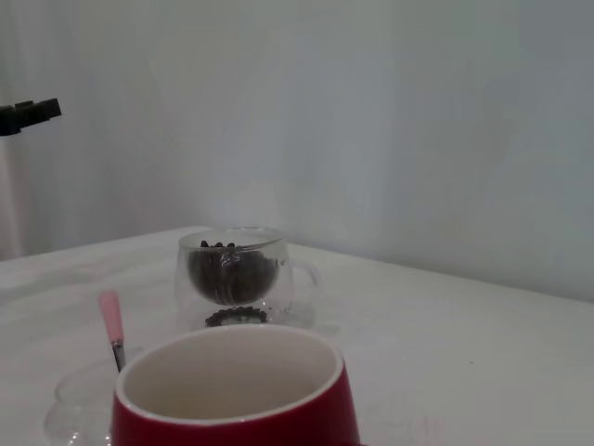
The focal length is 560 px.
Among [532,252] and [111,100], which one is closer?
[532,252]

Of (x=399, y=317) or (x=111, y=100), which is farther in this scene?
(x=111, y=100)

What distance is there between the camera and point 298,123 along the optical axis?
2.330 ft

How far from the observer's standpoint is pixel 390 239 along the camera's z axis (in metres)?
0.66

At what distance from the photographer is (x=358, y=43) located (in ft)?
2.06

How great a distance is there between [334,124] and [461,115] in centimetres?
16.1

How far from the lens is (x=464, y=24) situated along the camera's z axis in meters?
0.55

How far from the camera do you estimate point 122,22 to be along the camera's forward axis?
0.89 meters

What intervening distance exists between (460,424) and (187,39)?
2.140ft

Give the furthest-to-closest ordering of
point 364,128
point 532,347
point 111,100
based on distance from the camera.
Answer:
1. point 111,100
2. point 364,128
3. point 532,347

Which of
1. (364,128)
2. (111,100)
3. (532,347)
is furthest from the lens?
(111,100)

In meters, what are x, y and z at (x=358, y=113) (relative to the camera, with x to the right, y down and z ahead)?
(0.064, -0.127, 0.648)

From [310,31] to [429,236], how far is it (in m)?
0.28

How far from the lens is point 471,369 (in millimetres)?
411

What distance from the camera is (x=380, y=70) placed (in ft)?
2.02

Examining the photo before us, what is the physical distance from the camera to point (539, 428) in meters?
0.34

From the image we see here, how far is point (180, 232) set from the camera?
0.87m

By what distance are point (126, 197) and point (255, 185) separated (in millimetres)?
328

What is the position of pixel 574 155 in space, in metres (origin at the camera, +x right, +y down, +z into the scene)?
(0.244, -0.062, 0.510)

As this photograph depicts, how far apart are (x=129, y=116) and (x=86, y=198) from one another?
0.24 metres

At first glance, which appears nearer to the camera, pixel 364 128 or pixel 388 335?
pixel 388 335

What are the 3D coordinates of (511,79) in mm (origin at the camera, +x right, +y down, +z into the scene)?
(195, -135, 529)
